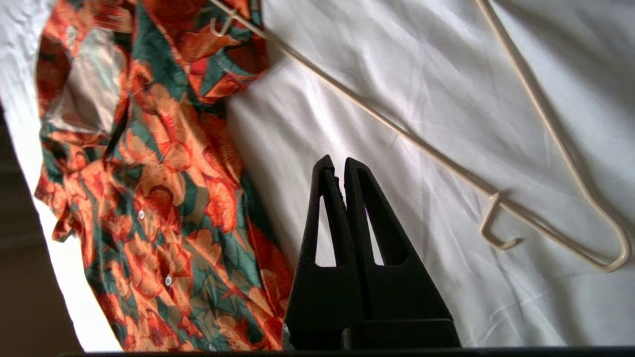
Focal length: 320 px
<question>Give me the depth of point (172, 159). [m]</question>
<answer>0.40</answer>
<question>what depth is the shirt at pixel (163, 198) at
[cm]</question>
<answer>42</answer>
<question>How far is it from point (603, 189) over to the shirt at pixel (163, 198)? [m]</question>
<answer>0.43</answer>
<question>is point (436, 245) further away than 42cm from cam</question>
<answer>No</answer>
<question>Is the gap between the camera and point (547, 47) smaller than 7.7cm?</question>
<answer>No</answer>
